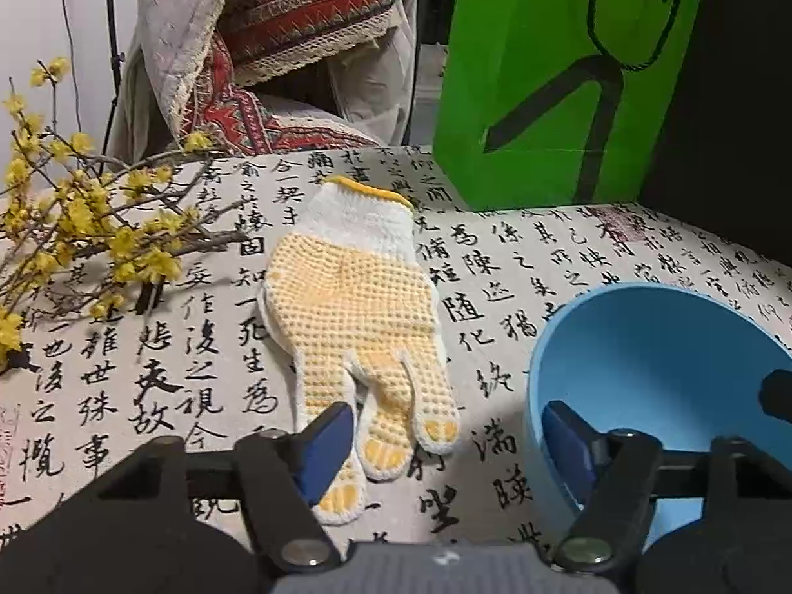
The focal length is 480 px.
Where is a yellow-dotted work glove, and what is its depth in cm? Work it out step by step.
Position in the image: (356, 302)
Endpoints: (292, 362), (438, 322)
Size in pixels = √((438 − 292)² + (362 − 322)²) = 151 px
Real size ≈ 7.9 cm
Distance = focal length × real size / size in pixels = 480 × 7.9 / 151 = 25.1 cm
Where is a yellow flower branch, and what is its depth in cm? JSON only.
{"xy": [66, 231], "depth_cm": 21.1}
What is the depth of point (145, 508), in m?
0.06
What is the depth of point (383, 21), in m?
0.76
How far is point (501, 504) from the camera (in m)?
0.20
